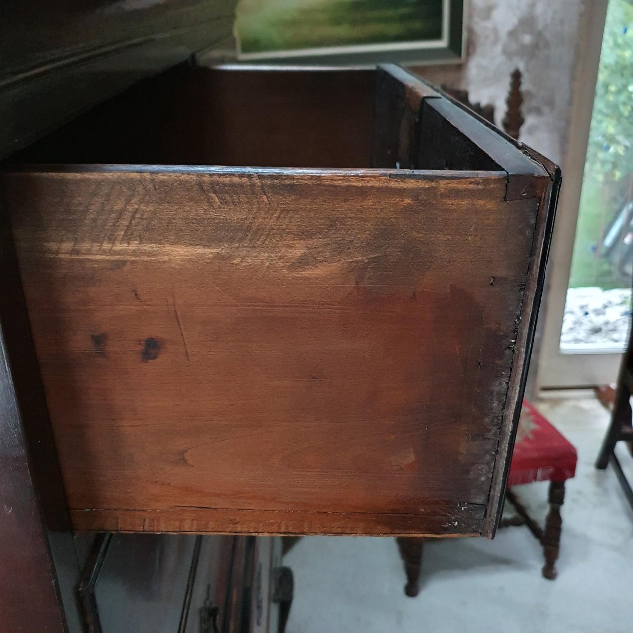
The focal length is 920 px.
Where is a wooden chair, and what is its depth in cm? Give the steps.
Pixel: (525, 469)
Edge pixels: (416, 594), (568, 442)
Apparent size = √((568 - 416)² + (594 - 442)²) = 215 px
Physical size ≈ 70.4 cm
Depth = focal length · physical size / apparent size = 920 · 70.4 / 215 = 301.2 cm
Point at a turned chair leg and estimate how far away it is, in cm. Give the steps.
Pixel: (553, 529)
Edge pixels: (547, 578), (558, 481)
Apparent size = √((558 - 547)² + (578 - 481)²) = 98 px
Physical size ≈ 32.7 cm
Depth = focal length · physical size / apparent size = 920 · 32.7 / 98 = 307.0 cm
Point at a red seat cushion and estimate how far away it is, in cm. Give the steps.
Pixel: (540, 451)
Edge pixels: (523, 400), (550, 480)
Apparent size = √((550 - 523)² + (480 - 400)²) = 84 px
Physical size ≈ 27.5 cm
Depth = focal length · physical size / apparent size = 920 · 27.5 / 84 = 301.2 cm
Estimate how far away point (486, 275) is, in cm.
151.9
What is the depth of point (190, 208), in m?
1.496
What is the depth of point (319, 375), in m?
1.558
